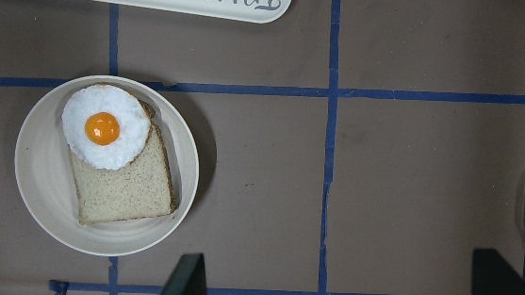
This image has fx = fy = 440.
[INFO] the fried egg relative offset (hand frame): 22.2 cm to the left / 0.4 cm up / 30.6 cm forward
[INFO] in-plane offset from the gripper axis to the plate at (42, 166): 30.4 cm to the left / 4.9 cm down
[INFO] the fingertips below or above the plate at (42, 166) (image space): below
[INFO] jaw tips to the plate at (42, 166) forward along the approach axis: 32.4 cm
